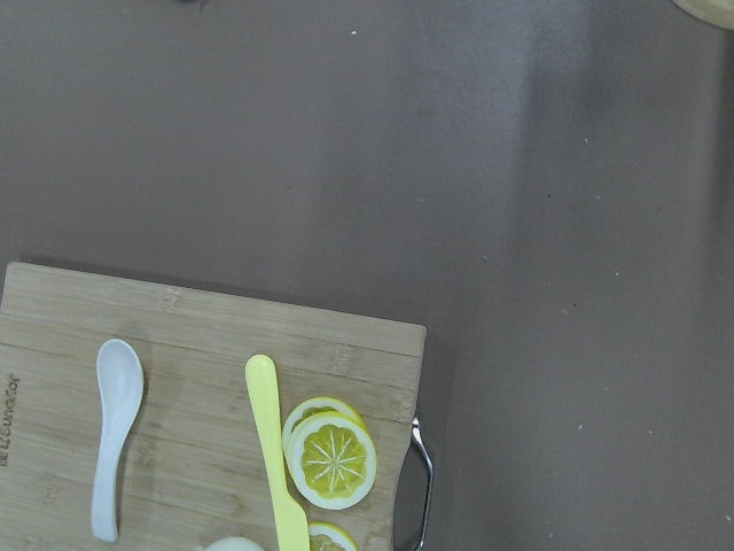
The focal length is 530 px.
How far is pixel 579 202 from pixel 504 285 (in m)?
0.07

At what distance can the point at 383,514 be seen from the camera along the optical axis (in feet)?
1.15

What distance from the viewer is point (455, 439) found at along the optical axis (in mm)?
363

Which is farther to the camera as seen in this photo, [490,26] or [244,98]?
[244,98]

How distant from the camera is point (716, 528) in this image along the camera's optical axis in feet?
1.09

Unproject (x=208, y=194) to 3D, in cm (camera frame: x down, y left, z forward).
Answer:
(-6.0, 12.2, 40.5)

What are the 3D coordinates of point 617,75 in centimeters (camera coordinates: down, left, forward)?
(-13.4, -16.8, 35.6)

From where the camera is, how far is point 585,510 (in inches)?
13.62

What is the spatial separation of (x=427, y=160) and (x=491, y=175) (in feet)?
0.15

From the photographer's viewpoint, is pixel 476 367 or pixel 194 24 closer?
pixel 476 367

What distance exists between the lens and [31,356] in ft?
1.33

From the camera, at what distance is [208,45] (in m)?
0.41

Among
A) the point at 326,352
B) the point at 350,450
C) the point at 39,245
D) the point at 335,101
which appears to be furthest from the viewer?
the point at 39,245

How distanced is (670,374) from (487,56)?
0.807 feet

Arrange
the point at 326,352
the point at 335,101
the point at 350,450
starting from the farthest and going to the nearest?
the point at 335,101
the point at 326,352
the point at 350,450

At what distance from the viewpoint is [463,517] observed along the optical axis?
1.178 ft

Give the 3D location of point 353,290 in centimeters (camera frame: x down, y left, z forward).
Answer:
(1.2, 1.0, 38.1)

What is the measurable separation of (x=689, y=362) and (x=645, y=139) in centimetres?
14.8

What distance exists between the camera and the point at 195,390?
38.1 cm

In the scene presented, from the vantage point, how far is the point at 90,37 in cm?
43.0

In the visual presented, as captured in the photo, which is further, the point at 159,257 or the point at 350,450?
the point at 159,257

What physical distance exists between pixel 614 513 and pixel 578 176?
0.730ft

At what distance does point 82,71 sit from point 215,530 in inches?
14.61
